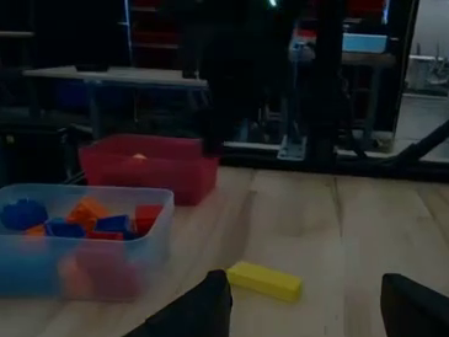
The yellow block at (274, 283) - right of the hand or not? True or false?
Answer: False
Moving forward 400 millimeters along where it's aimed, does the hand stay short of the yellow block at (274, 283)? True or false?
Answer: False
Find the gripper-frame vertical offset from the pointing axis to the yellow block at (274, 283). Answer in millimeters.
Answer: Down by 127 millimeters
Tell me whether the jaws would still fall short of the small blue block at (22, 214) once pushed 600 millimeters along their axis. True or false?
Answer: False
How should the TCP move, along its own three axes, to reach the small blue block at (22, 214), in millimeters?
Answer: Left by 278 millimeters, down by 76 millimeters, forward by 297 millimeters
